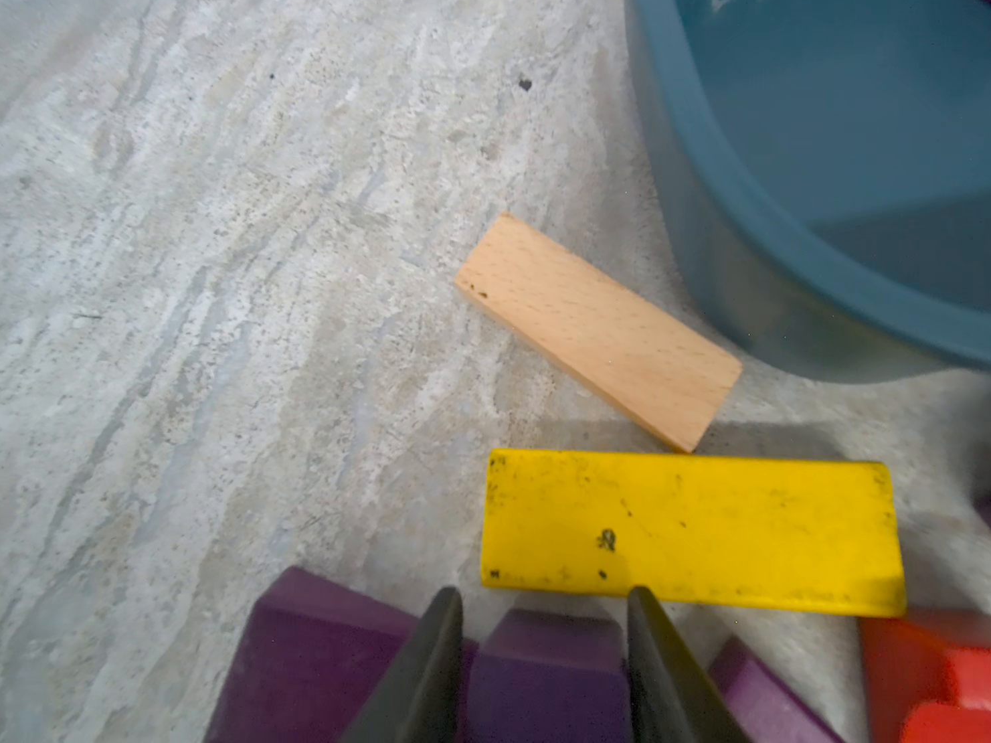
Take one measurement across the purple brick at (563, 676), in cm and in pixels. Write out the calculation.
Actual span ≈ 3.0 cm
Edge pixels: (470, 676), (625, 676)
Apparent span = 625 - 470 = 155 px
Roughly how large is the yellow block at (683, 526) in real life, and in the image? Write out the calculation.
Actual span ≈ 8.8 cm
Edge pixels: (485, 513), (897, 541)
Apparent span = √((897 - 485)² + (541 - 513)²) = 413 px
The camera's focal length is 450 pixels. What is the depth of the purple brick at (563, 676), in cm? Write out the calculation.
Depth = focal length · actual span / apparent span = 450 · 3.0 / 155 = 8.7 cm
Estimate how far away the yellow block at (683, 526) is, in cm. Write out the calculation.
Depth = focal length · actual span / apparent span = 450 · 8.8 / 413 = 9.6 cm
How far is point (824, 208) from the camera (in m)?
0.124
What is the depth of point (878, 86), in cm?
13.0
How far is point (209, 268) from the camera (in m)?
0.151
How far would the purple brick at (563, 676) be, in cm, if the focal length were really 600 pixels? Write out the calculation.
Depth = focal length · actual span / apparent span = 600 · 3.0 / 155 = 11.6 cm
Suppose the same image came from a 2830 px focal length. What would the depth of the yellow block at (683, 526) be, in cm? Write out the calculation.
Depth = focal length · actual span / apparent span = 2830 · 8.8 / 413 = 60.3 cm
